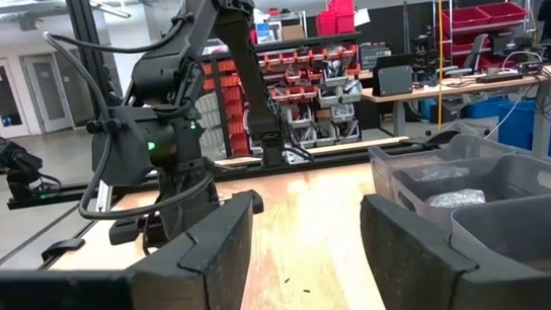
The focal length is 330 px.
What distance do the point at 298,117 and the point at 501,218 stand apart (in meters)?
2.087

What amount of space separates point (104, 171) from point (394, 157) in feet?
1.587

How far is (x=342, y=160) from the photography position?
2.482 ft

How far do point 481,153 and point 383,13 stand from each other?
433.9cm

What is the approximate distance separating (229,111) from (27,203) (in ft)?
6.520

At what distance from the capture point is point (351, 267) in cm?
40.1

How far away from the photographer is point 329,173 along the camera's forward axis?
0.715 m

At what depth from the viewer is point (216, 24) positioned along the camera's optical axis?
0.559 m

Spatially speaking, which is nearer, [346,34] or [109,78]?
[109,78]

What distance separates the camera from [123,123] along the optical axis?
0.303 meters

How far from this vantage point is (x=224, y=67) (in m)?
2.564

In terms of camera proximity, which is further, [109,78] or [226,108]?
[226,108]

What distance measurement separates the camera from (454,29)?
3619 millimetres

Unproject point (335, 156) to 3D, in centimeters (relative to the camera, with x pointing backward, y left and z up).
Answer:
(-77.7, -14.3, -0.3)

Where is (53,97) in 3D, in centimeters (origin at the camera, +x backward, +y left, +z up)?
(-462.3, 320.4, 82.4)

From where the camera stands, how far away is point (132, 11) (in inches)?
181.79

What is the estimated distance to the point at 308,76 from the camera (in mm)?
2296

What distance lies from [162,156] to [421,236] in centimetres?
31.2

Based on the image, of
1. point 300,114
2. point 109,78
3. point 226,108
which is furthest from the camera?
point 226,108

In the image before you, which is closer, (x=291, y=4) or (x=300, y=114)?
(x=300, y=114)

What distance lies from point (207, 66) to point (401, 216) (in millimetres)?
2665

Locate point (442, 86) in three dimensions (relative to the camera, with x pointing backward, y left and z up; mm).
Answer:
(-2238, -1146, 470)

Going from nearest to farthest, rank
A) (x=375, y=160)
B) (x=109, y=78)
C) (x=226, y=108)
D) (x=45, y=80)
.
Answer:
1. (x=375, y=160)
2. (x=109, y=78)
3. (x=226, y=108)
4. (x=45, y=80)
